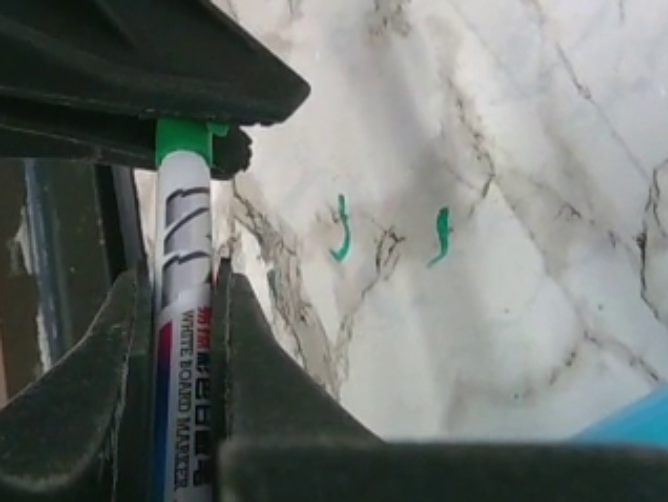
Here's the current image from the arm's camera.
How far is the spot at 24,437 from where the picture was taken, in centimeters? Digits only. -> 7.7
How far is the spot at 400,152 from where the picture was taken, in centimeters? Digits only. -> 21.7
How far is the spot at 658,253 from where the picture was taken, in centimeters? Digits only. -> 17.0
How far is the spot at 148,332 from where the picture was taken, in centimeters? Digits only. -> 11.8
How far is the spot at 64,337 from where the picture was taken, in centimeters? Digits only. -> 37.3
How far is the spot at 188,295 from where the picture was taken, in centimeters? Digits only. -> 12.9
